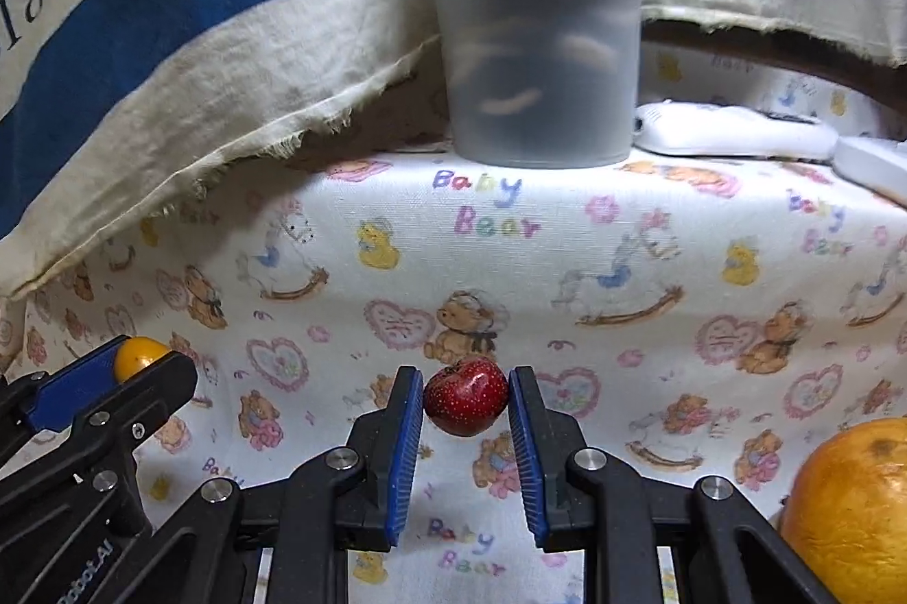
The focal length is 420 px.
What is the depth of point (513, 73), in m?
0.13
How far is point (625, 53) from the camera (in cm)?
13.3
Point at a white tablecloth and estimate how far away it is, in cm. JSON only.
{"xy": [602, 247], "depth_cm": 13.5}
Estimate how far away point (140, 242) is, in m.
0.17
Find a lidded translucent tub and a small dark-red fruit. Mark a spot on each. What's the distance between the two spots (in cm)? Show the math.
Lidded translucent tub: pixel (534, 33), depth ≈ 12.5 cm
Small dark-red fruit: pixel (467, 397), depth ≈ 11.3 cm
Difference in the image plane ≈ 11.7 cm
Depth difference = 12.5 - 11.3 = 1.2 cm
Straight-line distance = √(difference in the image plane² + depth difference²) = √(11.7² + 1.2²) = 11.8 cm
